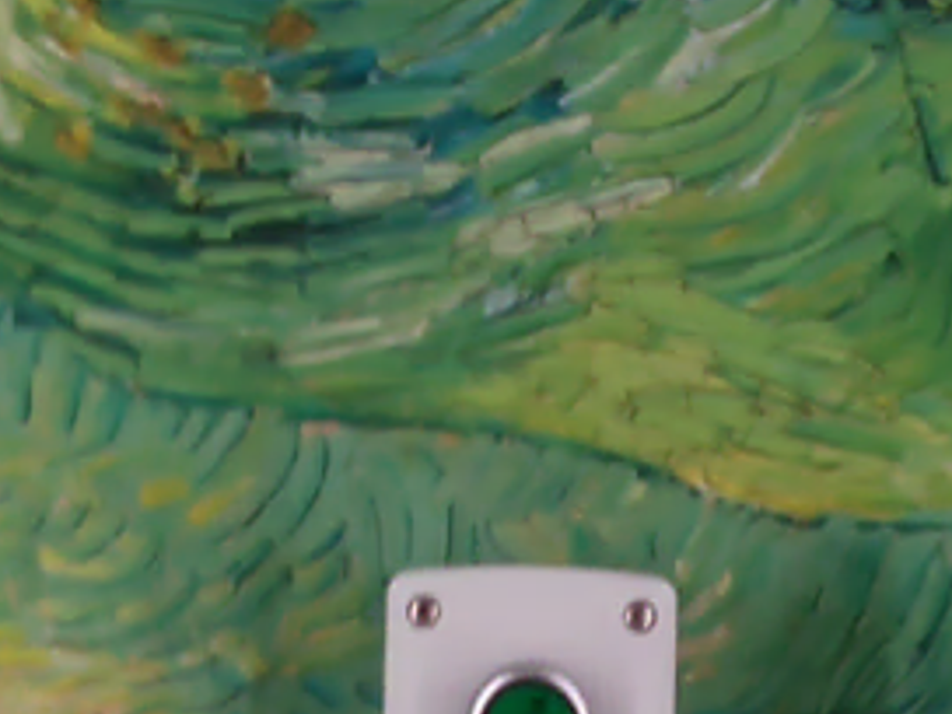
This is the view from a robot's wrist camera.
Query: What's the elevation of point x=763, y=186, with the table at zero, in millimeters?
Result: approximately 0 millimetres
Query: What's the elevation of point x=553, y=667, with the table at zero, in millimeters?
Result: approximately 72 millimetres
